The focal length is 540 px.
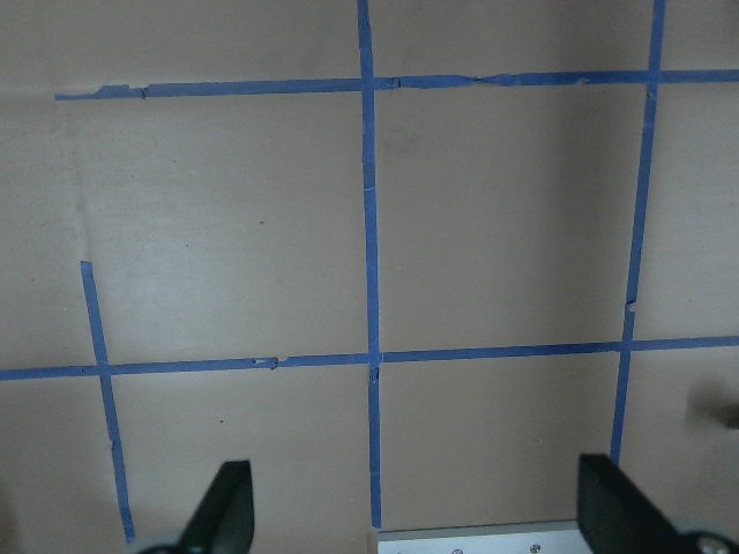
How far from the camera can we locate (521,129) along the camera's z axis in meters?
0.449

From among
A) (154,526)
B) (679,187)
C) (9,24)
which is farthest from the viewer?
(154,526)

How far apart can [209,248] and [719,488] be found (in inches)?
22.26

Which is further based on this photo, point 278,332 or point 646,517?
point 278,332

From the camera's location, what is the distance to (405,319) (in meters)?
0.489

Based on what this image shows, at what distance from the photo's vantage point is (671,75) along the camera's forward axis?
1.450 feet

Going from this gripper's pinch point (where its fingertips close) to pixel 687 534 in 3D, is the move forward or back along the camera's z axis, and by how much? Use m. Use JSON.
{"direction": "back", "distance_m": 0.054}

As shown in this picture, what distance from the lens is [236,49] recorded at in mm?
422

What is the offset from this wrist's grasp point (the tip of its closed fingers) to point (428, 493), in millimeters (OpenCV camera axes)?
(46, 160, 380)

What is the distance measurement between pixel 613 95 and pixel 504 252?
15.7 cm

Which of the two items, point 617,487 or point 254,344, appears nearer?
point 617,487

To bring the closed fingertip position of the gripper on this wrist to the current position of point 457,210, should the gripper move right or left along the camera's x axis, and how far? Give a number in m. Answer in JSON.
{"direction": "right", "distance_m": 0.063}

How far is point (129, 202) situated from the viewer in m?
0.451

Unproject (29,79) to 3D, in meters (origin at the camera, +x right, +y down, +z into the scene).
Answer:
(-0.271, -0.157, 0.422)

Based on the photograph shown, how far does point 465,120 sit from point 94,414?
0.428 metres

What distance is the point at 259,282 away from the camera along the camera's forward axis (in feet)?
1.554

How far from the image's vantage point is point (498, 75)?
0.436 meters

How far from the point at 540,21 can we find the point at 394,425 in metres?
0.376

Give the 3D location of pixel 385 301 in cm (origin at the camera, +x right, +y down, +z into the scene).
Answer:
(1.2, 2.2, 48.4)

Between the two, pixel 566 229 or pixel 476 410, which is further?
pixel 476 410

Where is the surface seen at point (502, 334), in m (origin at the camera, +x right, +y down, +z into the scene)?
(0.121, 0.053, 0.497)

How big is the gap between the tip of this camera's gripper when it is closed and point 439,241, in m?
0.327

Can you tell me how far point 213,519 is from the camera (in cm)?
11.5

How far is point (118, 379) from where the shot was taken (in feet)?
1.613

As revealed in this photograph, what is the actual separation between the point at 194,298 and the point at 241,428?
0.442 ft

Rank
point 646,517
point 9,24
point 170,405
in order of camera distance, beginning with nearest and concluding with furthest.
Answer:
1. point 646,517
2. point 9,24
3. point 170,405

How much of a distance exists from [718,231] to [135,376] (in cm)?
54.4
